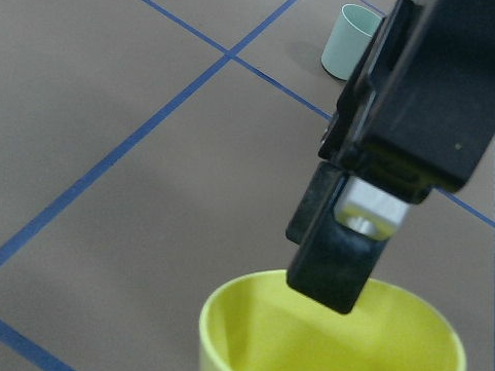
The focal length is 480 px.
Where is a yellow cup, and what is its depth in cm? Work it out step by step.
Location: (264, 332)
Edges: (199, 325), (450, 325)
Size in the image = 450 - 199 = 251 px
Actual size ≈ 8.0 cm
Distance = focal length × actual size / size in the image = 480 × 8.0 / 251 = 15.3 cm
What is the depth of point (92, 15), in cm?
53.8
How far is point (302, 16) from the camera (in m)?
0.758
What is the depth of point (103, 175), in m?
0.402
